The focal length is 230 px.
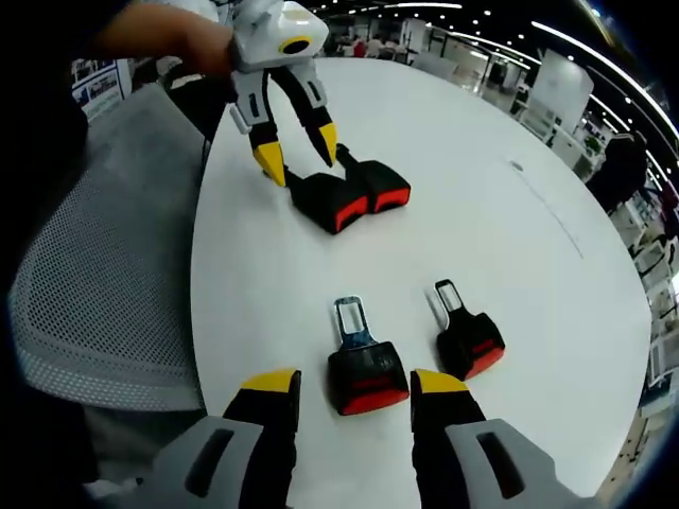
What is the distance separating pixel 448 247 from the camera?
22.9 cm

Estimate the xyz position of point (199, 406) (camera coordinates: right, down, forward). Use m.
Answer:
(-0.129, 0.127, 0.136)

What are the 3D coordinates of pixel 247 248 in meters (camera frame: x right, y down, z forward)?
(-0.100, -0.014, 0.213)

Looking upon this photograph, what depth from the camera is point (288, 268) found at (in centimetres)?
20.4

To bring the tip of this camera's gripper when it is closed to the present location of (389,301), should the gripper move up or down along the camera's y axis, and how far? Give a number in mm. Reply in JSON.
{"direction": "up", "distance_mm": 27}

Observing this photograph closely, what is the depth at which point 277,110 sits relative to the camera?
420mm

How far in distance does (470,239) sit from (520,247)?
9.0 cm

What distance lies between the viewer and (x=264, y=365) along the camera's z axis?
0.514 feet

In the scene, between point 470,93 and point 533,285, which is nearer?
point 533,285

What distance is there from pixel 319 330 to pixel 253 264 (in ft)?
0.298

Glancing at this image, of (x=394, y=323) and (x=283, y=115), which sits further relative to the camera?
(x=283, y=115)

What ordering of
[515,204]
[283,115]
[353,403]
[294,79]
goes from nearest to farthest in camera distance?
[353,403]
[294,79]
[515,204]
[283,115]

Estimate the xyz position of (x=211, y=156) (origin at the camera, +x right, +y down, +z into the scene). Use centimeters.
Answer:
(-23.4, -18.4, 30.9)

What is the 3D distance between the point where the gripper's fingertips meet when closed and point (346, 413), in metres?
0.042

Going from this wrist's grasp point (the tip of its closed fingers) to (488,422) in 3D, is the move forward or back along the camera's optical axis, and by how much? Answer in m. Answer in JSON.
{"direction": "back", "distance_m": 0.077}

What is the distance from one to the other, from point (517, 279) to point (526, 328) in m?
0.062

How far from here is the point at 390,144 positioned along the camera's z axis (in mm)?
340

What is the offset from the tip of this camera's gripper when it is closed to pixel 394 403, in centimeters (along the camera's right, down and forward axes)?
(3.0, 3.8, 0.8)

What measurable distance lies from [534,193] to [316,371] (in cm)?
49.6

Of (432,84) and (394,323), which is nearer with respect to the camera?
(394,323)

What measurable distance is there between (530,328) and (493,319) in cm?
6.1

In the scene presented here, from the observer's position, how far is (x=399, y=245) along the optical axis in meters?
0.225

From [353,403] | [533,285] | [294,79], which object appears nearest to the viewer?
[353,403]

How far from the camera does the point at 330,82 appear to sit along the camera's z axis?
0.595 m

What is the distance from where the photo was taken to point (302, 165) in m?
0.291

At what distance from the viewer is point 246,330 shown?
17.0 centimetres

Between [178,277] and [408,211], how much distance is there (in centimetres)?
28.0
